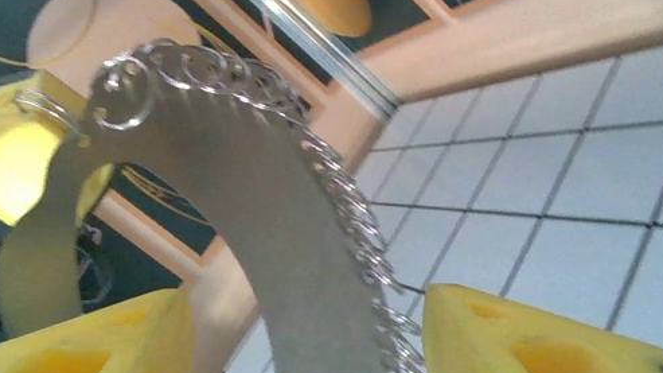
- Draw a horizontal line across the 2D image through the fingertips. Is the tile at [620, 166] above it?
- Yes.
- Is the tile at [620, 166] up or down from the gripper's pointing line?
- You'd move down.
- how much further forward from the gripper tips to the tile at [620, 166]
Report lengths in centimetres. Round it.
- 31 centimetres along the approach axis.
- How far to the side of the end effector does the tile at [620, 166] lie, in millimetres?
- It comes to 271 millimetres to the right.
